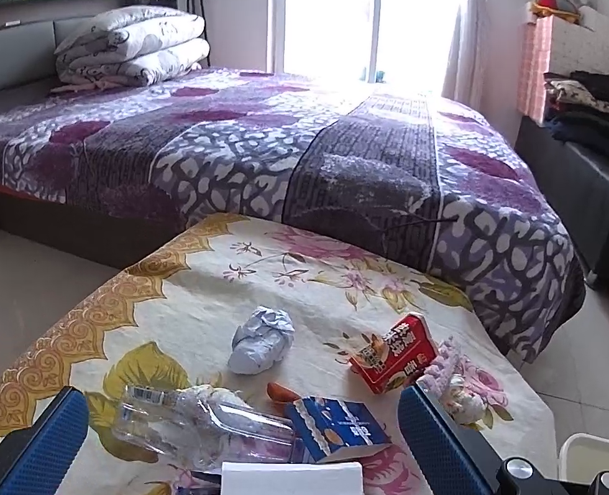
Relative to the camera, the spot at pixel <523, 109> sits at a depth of two hundred two centimetres.
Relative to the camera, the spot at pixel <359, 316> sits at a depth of forty-six centimetres.
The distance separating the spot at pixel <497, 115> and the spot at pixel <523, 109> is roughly twenty-two centimetres.
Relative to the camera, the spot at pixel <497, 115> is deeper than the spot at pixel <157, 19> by seventy centimetres.
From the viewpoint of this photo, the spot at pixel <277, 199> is sixty-six centimetres away.
